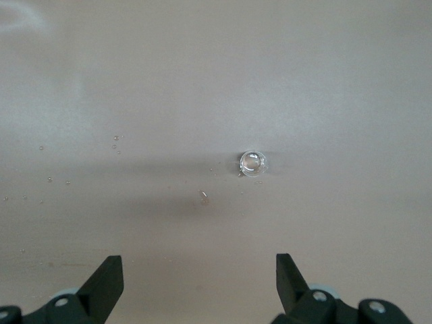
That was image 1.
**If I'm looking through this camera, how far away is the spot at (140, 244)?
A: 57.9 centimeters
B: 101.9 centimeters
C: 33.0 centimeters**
A

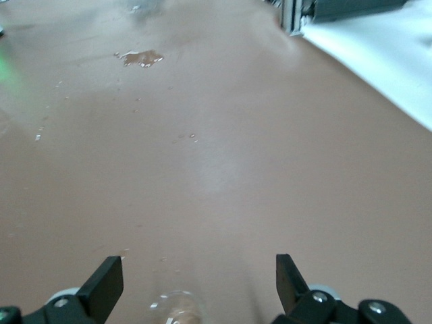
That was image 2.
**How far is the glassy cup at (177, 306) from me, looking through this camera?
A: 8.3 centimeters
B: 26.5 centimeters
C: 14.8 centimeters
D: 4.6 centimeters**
B

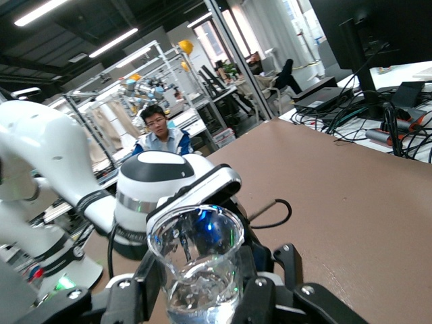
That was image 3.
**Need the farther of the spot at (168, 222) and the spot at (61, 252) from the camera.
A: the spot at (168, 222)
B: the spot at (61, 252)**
B

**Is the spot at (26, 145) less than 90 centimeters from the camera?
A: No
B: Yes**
B

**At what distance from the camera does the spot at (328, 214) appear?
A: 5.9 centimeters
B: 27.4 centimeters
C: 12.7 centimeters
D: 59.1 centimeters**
D

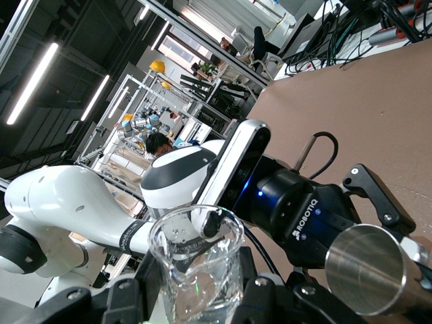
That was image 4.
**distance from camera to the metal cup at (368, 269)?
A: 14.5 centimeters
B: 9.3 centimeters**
A

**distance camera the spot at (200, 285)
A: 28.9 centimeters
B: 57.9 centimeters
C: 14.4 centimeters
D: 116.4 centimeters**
C

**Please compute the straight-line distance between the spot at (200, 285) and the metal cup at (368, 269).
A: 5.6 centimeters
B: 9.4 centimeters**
B

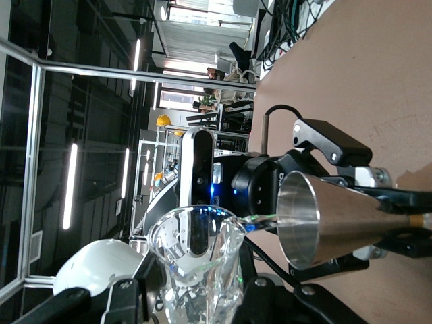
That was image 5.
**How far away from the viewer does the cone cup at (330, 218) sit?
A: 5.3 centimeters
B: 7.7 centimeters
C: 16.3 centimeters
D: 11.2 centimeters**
D

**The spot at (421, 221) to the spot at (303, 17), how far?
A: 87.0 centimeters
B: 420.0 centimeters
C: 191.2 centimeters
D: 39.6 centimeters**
A

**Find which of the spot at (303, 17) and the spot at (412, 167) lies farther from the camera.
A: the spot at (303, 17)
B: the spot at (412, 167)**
A

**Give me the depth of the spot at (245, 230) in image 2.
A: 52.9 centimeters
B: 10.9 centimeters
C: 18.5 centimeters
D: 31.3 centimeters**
D

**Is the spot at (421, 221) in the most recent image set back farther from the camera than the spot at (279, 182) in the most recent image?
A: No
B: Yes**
A

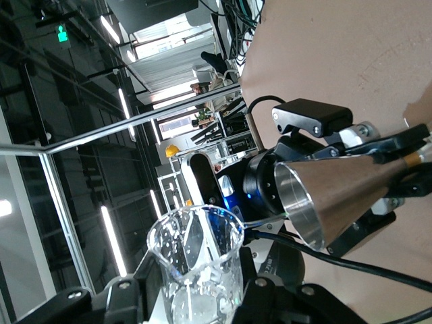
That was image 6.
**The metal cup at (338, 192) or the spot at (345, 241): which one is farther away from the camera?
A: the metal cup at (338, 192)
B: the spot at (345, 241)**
B

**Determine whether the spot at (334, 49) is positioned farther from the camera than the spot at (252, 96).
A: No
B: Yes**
A

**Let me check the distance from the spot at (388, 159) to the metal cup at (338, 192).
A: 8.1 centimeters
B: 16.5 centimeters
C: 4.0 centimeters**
C

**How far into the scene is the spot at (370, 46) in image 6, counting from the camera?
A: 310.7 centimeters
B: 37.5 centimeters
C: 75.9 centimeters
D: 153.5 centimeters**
B

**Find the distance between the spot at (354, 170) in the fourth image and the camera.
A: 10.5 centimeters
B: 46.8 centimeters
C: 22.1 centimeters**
C

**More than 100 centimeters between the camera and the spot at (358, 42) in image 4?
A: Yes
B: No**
B

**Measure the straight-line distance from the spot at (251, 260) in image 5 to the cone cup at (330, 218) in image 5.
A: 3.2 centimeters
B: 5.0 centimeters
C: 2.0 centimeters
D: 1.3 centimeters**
B

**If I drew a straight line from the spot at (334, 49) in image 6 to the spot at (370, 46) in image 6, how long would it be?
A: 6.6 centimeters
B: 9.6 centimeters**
B

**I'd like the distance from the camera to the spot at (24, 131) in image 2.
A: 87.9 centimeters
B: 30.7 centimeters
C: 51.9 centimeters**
C

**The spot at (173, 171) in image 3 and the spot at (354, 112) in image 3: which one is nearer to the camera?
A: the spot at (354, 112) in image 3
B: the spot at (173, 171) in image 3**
B

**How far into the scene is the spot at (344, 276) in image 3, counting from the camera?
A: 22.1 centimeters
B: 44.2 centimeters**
B

